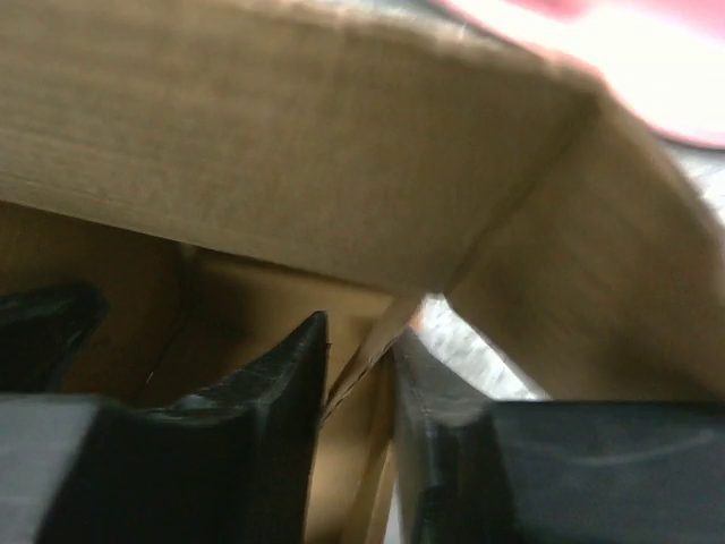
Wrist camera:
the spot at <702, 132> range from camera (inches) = 10.7
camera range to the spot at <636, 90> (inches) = 10.9
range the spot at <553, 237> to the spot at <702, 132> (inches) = 10.7
